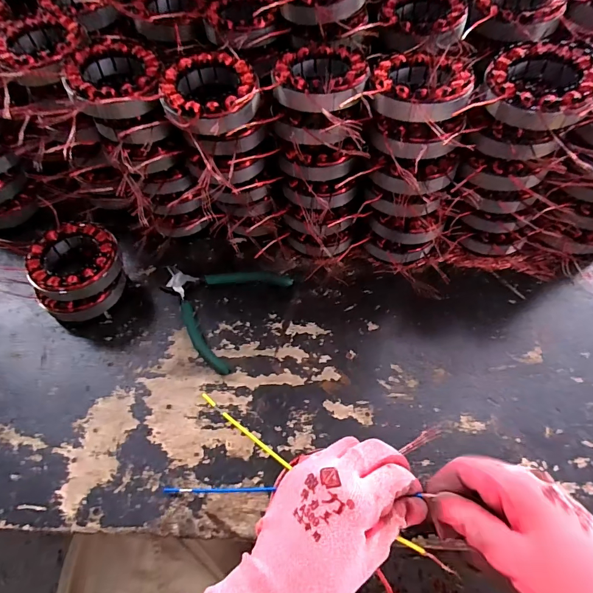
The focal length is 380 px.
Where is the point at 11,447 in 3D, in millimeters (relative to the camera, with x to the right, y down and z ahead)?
(-256, 135, 342)

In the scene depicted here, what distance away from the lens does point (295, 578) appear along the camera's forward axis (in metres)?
0.222

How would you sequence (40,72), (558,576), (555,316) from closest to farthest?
(558,576) < (40,72) < (555,316)

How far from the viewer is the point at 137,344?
40.3 centimetres

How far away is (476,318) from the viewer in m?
0.409

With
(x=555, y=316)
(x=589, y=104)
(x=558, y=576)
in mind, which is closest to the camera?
(x=558, y=576)

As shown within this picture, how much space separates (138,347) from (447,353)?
32.0 centimetres

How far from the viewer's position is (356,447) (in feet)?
0.876

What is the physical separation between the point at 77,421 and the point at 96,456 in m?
0.042

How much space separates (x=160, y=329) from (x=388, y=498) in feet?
0.928

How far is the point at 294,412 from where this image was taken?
14.03 inches

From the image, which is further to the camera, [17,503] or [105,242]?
[105,242]

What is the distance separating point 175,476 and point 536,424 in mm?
322

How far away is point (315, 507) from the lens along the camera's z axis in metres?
0.237

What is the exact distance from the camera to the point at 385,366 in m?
0.381

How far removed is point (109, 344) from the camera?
402 mm

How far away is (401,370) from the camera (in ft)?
1.242

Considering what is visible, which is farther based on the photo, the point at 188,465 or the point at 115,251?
the point at 115,251

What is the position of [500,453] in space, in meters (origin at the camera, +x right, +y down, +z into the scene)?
(0.177, 0.137, 0.331)

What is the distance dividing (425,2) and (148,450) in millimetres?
537

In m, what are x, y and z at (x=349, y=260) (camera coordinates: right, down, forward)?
(0.064, -0.044, 0.461)

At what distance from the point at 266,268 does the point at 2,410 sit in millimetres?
298

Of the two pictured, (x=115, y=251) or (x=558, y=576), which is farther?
(x=115, y=251)
